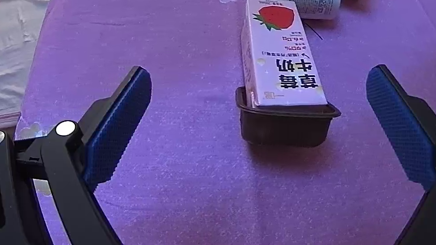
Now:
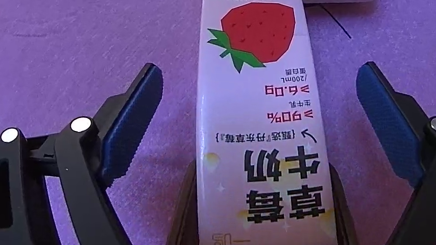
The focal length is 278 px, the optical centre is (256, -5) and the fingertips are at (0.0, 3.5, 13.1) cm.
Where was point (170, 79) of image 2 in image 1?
[218, 54]
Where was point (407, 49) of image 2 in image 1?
[359, 49]
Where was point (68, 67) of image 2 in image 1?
[143, 45]
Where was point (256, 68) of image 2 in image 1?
[277, 30]
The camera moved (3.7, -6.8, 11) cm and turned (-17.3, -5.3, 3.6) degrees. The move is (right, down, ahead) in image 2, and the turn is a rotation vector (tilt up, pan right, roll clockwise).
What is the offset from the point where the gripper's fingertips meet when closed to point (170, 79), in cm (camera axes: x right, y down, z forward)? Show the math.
In image 1: (218, 54)
Lens distortion: small
With the camera's turn undone = (218, 54) rotated by (17.3, 5.3, -3.6) degrees = (246, -30)
Shift in y = -30 - 79 = -109 px
Pixels from centre = -30 - (-5) = -25 px
Depth = (focal length * move down - pixels from centre * move ahead) / shift = (278 * (-6.8) - (-25) * 11) / (-109) = (-1890.4 - (-275)) / (-109) = -1615.4 / (-109) = 14.8 cm
Right of the camera: about -4.9 cm
Down from the camera: about 4.8 cm
Offset = (right, down, depth) - fingertips = (-4.9, 4.8, 14.8) - (0.0, 3.5, 13.1) = (-4.9, 1.3, 1.7) cm
Between the fingers? no
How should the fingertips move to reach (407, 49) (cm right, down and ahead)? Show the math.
In image 1: (359, 49)
Lens distortion: significant, but it mostly cancels in the depth
With the camera's turn undone = (359, 49) rotated by (17.3, 5.3, -3.6) degrees = (389, -43)
Shift in y = -43 - 49 = -92 px
Pixels from centre = -43 - (-5) = -38 px
Depth = (focal length * move down - pixels from centre * move ahead) / shift = (278 * (-6.8) - (-38) * 11) / (-92) = (-1890.4 - (-418)) / (-92) = -1472.4 / (-92) = 16.0 cm
Right of the camera: about 9.9 cm
Down from the camera: about 3.5 cm
Offset = (right, down, depth) - fingertips = (9.9, 3.5, 16.0) - (0.0, 3.5, 13.1) = (9.9, 0.0, 2.9) cm
Between the fingers? no
